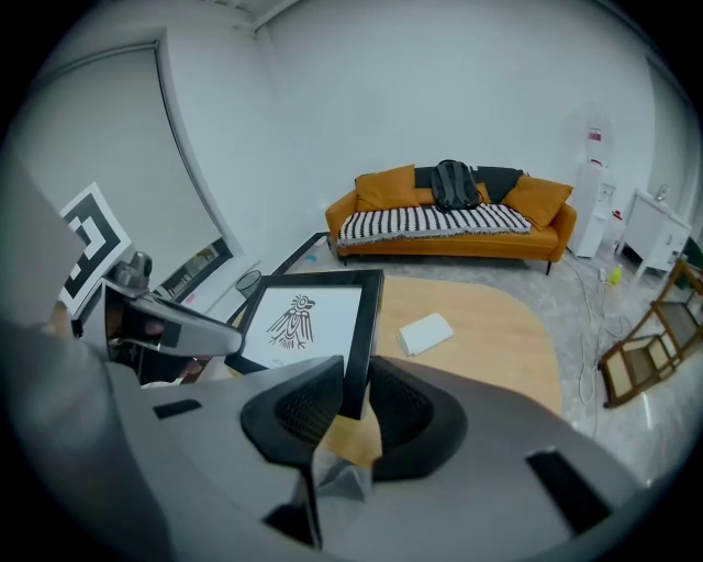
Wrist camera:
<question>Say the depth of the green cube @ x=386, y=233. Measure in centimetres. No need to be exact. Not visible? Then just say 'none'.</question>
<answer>none</answer>
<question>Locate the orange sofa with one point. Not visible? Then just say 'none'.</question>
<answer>x=455, y=247</answer>
